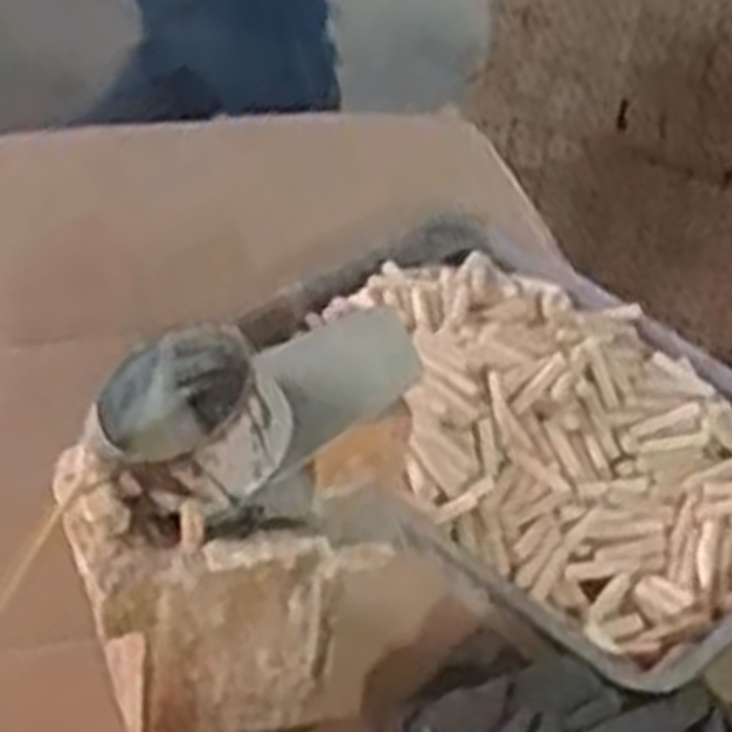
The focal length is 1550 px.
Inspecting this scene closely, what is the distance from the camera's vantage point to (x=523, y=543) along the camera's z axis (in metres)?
0.948

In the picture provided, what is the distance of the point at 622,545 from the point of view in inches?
37.88

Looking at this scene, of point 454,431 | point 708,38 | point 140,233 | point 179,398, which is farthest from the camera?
point 708,38

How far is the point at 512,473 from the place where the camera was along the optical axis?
97.5cm

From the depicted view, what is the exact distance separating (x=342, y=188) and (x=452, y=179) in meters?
0.100

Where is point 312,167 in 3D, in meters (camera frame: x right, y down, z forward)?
(-0.041, -0.155, 1.218)

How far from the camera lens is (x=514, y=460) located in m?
0.981

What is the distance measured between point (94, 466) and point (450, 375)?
0.304m

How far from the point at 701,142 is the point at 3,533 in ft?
4.626

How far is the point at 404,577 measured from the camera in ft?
3.054

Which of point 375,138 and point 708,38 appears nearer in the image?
point 375,138

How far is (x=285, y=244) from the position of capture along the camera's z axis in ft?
3.868

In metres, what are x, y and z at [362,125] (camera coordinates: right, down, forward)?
(-0.002, -0.199, 1.286)

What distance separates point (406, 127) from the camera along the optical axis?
1318 millimetres

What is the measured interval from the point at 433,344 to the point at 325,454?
27.1 cm

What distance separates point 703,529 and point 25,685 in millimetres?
421

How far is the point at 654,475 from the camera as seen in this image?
993mm

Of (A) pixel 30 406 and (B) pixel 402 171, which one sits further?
(B) pixel 402 171

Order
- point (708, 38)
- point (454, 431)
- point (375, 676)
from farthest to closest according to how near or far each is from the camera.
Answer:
1. point (708, 38)
2. point (454, 431)
3. point (375, 676)

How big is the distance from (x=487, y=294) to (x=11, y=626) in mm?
411

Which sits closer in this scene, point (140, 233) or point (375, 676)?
point (375, 676)

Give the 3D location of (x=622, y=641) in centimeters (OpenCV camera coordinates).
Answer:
(14.8, 15.9, 88.4)

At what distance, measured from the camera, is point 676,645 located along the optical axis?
89.8cm
